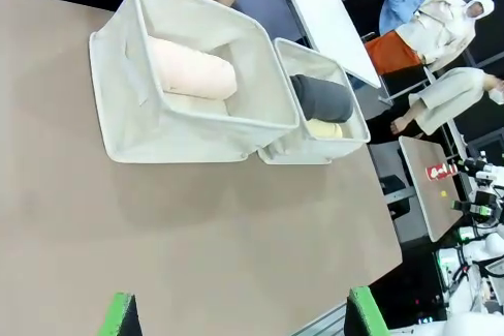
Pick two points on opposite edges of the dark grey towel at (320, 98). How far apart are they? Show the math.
Real size ≈ 7.8 cm
Opposite edges: (318, 119), (323, 80)
Size in pixels = sqrt((323 - 318)^2 + (119 - 80)^2) = 39 px
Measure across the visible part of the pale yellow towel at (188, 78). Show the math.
Real size ≈ 7.4 cm
Opposite edges: (185, 95), (195, 50)
Size in pixels = sqrt((195 - 185)^2 + (95 - 50)^2) = 46 px
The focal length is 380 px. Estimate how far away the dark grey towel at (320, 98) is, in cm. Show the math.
Depth = focal length * real size / size in pixels = 380 * 7.8 / 39 = 76.0 cm
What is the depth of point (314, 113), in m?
0.70
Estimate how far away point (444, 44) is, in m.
2.51
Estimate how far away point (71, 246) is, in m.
0.40
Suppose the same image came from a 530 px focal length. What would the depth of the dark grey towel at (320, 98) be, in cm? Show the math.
Depth = focal length * real size / size in pixels = 530 * 7.8 / 39 = 106.0 cm
